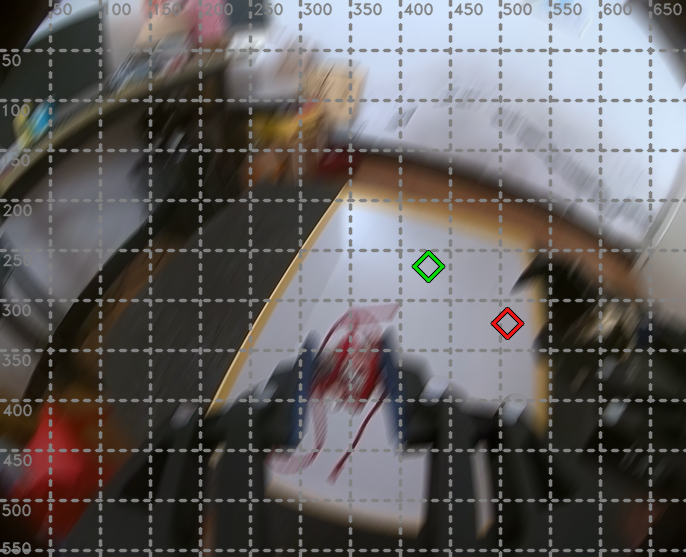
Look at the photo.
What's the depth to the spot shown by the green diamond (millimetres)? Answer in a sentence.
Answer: The camera is separated from the spot shown by the green diamond by 355 mm.
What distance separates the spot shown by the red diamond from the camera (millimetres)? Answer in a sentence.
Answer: The range from the camera to the spot shown by the red diamond is 271 mm.
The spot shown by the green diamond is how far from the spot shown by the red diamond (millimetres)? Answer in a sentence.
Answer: Going straight from the spot shown by the red diamond to the spot shown by the green diamond covers 135 mm.
